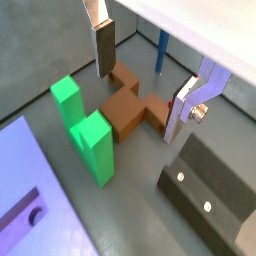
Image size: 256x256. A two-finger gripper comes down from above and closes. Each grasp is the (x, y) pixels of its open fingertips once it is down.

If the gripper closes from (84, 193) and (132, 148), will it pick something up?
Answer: No

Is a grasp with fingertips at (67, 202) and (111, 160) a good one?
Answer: No

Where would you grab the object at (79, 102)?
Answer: [[61, 124], [86, 105]]

